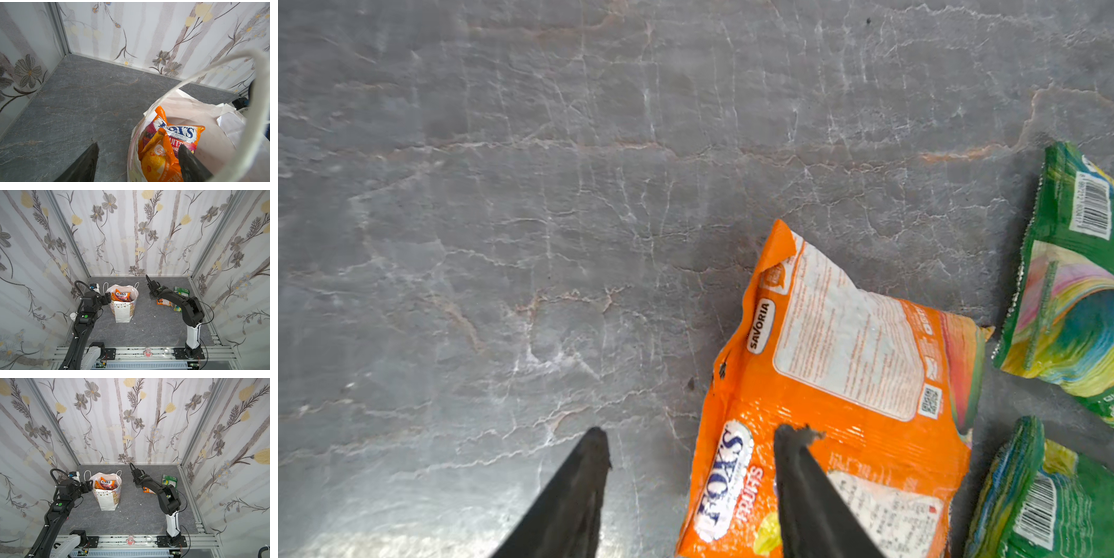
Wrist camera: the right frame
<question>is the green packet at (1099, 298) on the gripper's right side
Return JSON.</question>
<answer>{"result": true}</answer>
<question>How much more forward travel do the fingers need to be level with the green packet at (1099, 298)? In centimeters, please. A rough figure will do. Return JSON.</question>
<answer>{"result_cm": 9}</answer>
